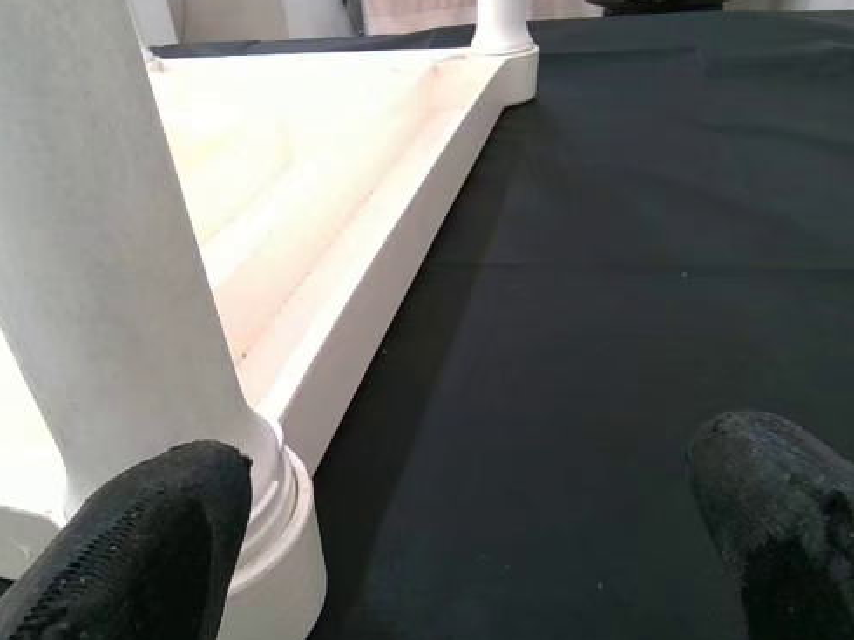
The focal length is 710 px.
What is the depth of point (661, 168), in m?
0.382
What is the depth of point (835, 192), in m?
0.344
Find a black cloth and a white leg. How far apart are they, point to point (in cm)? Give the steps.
Black cloth: at (718, 218), depth ≈ 32.9 cm
White leg: at (14, 70), depth ≈ 9.8 cm
Gap across the image ≈ 20.1 cm
Depth gap = 32.9 - 9.8 = 23.1 cm
Total distance = √(gap across the image² + depth gap²) = √(20.1² + 23.1²) = 30.6 cm
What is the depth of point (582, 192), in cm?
36.8
